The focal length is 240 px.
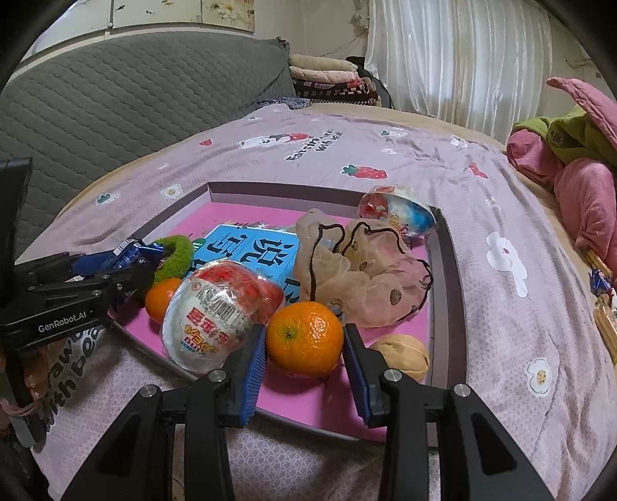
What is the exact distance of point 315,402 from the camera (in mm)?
114

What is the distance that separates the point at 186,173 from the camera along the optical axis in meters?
0.378

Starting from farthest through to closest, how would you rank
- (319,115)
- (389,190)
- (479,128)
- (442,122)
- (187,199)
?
(479,128), (442,122), (319,115), (187,199), (389,190)

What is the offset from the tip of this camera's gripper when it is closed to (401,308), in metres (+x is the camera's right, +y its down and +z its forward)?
(0.057, -0.013, 0.008)

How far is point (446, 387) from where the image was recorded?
100mm

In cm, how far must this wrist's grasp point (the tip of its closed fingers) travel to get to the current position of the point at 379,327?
4.8

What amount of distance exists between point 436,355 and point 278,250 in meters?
0.157

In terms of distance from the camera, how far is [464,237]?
0.745ft

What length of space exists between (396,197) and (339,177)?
177 millimetres

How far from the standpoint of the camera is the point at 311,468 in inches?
3.50

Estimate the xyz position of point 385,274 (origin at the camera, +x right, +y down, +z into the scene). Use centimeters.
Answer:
(4.8, 0.3, 13.8)

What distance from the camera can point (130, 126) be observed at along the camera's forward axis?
1.715 ft

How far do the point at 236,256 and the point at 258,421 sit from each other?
145mm

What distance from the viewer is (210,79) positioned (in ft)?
2.501

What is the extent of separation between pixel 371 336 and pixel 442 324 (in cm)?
5.1

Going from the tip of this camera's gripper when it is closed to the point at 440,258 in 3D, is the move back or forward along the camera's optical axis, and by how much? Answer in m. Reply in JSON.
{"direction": "forward", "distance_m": 0.055}

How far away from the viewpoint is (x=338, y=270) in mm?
129

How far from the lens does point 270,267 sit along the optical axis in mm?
198

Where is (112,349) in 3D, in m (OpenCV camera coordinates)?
(-0.156, 0.064, 0.135)

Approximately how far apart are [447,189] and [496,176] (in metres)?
0.223

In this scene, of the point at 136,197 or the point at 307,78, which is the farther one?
the point at 307,78

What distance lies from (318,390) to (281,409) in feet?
0.076

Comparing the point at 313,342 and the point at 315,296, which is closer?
the point at 313,342

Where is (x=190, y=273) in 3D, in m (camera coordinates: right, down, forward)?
(-0.106, 0.003, 0.198)

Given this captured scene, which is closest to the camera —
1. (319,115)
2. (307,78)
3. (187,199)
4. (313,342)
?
(313,342)

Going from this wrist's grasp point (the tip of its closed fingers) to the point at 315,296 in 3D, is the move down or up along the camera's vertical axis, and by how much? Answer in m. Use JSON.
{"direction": "up", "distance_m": 0.022}

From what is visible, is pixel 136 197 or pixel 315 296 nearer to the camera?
pixel 315 296
